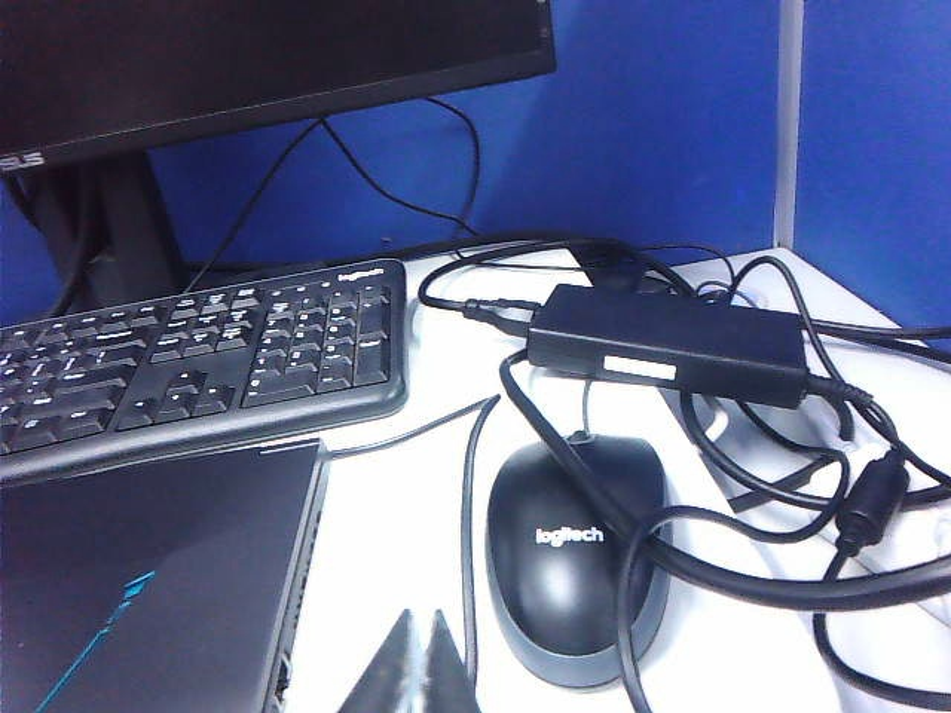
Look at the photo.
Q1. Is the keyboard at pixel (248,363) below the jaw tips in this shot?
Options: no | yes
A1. no

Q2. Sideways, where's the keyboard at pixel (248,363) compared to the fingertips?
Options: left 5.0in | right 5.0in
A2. left 5.0in

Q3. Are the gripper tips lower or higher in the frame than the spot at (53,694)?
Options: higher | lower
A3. higher

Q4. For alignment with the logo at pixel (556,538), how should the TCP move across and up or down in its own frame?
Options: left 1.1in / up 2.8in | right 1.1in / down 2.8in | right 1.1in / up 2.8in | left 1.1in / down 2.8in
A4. right 1.1in / down 2.8in

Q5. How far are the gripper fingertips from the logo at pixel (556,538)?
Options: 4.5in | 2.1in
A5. 4.5in

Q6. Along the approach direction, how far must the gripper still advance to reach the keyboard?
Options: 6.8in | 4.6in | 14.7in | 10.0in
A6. 10.0in

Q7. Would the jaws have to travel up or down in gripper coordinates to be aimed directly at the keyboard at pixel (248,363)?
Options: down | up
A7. down

